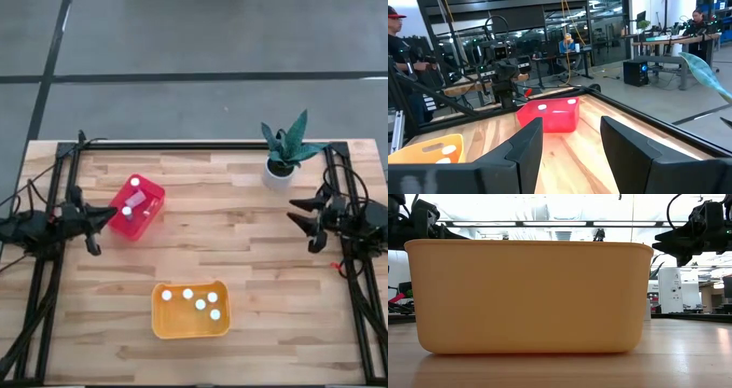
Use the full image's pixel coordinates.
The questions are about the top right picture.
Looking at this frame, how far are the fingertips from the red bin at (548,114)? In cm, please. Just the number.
39.5
